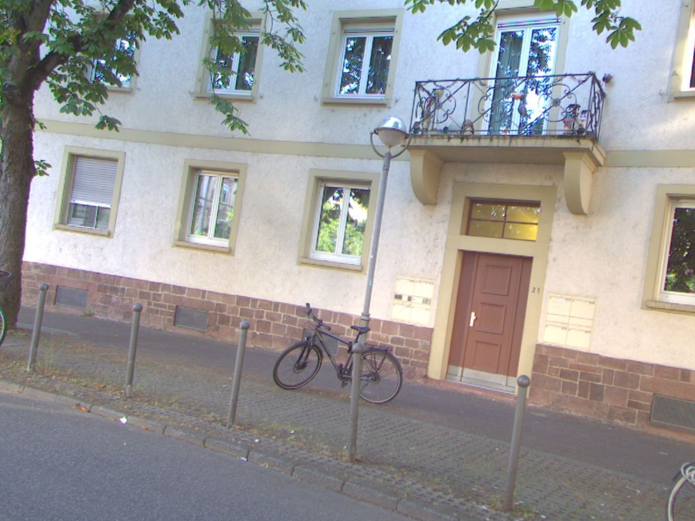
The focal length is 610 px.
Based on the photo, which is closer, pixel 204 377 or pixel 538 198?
pixel 204 377

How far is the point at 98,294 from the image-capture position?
13707mm

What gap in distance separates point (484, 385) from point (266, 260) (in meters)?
4.92

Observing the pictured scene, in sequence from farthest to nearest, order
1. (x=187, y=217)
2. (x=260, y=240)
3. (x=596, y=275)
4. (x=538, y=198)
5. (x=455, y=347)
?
(x=187, y=217) → (x=260, y=240) → (x=455, y=347) → (x=538, y=198) → (x=596, y=275)

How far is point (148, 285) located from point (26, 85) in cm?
477

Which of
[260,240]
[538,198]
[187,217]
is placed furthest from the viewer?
[187,217]

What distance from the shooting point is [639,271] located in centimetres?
871

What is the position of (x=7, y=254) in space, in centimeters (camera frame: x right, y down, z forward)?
(-529, -7, 1024)

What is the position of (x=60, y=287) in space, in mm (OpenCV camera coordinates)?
(-6162, 590, 13989)

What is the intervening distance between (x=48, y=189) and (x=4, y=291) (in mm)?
6678

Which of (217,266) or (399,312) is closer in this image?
(399,312)

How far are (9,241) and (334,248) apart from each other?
5464 mm

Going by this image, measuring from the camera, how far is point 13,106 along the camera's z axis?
968cm

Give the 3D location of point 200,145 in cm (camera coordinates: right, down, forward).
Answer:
(-302, -229, 1326)

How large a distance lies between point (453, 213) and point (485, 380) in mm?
2829

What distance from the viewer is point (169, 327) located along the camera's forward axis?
1303cm

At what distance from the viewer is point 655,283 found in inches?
337

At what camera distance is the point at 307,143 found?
12.2m

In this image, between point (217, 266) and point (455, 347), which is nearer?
point (455, 347)

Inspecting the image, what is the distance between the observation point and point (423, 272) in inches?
422

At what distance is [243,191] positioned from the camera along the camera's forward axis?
41.7 ft

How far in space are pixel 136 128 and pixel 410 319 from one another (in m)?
7.39

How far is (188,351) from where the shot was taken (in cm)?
1113
